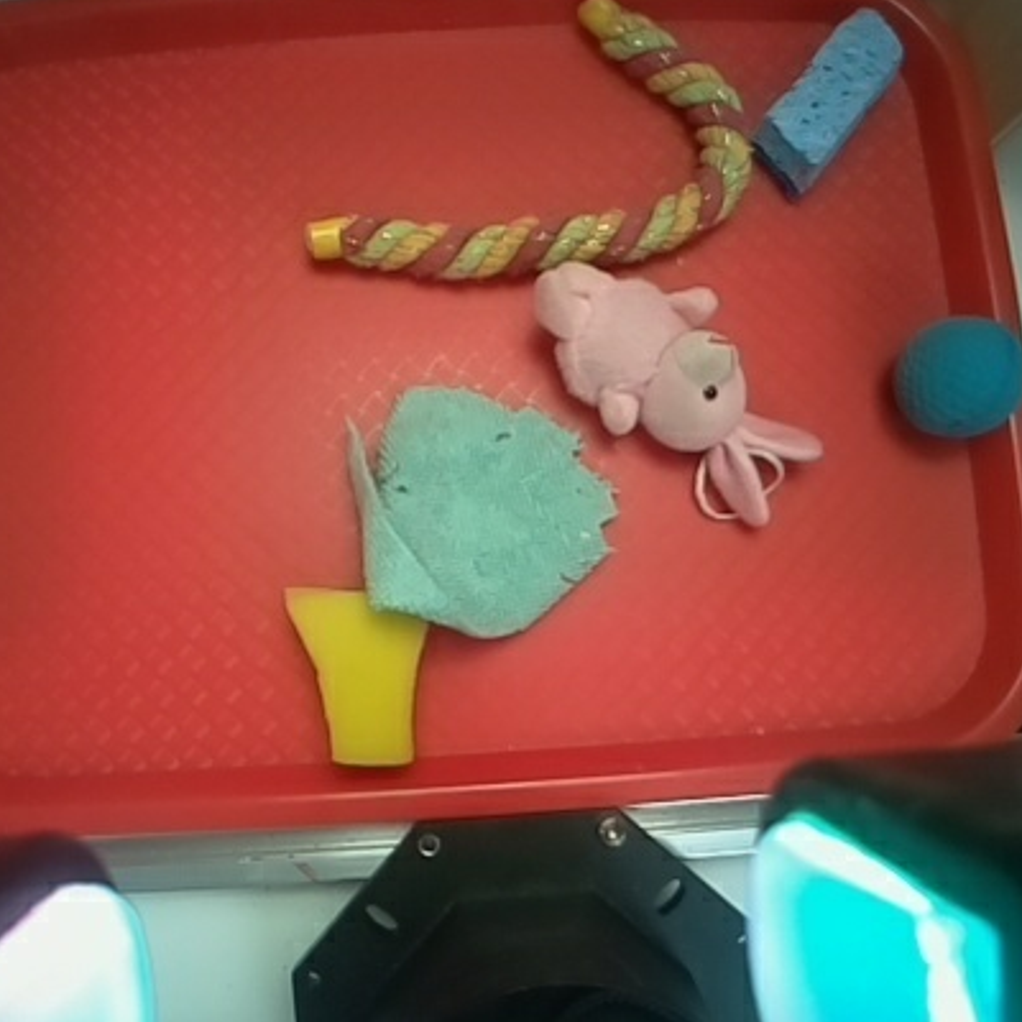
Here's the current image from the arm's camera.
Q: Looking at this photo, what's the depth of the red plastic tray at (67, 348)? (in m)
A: approximately 0.29 meters
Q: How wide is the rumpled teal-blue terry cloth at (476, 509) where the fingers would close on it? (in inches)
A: approximately 3 inches
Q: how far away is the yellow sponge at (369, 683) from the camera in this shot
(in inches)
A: approximately 10 inches
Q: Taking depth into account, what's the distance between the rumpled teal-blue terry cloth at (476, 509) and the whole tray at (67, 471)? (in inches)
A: approximately 6 inches
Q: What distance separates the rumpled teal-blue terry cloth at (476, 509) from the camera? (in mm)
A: approximately 274 millimeters
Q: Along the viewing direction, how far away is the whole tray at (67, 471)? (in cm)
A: approximately 29 centimeters
